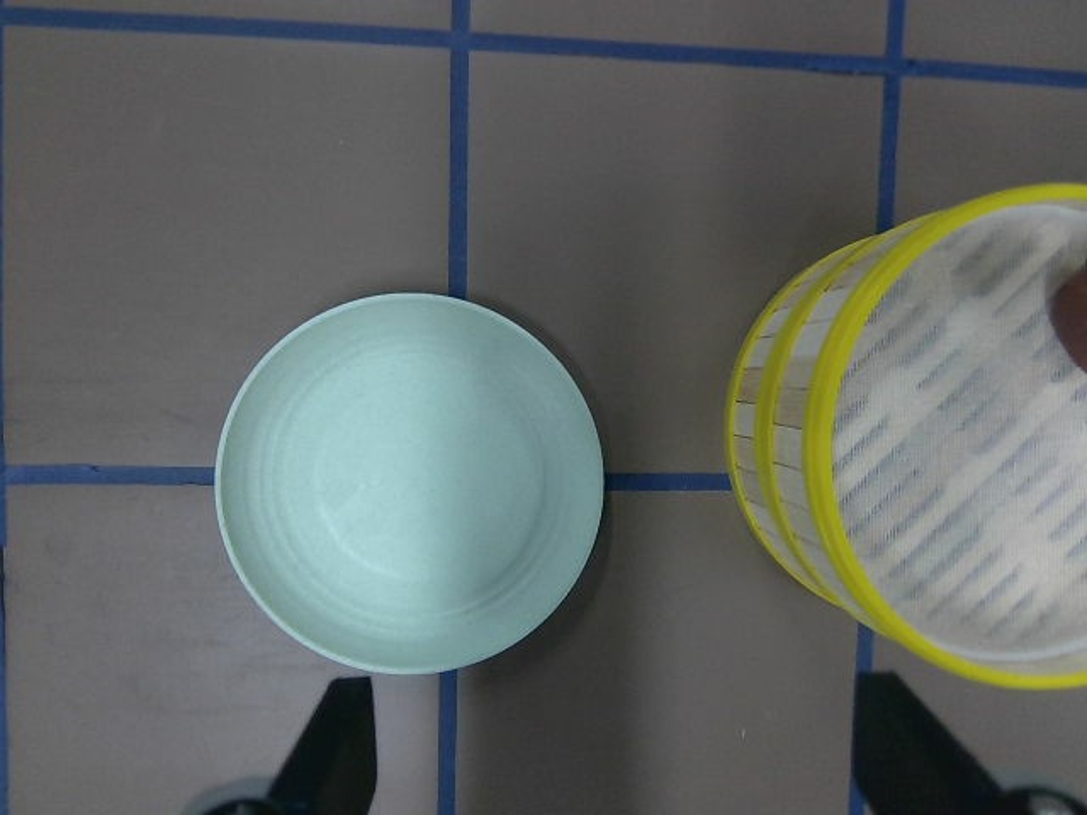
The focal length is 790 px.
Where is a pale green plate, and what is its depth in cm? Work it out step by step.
Position in the image: (410, 467)
Edge pixels: (216, 483), (602, 483)
Span in the image = 602 − 216 = 386 px
Physical span ≈ 19.9 cm
Depth = focal length × physical span ÷ span in the image = 790 × 19.9 ÷ 386 = 40.7 cm
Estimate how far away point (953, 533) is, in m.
0.371
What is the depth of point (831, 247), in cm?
44.8
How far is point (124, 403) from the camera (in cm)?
42.0
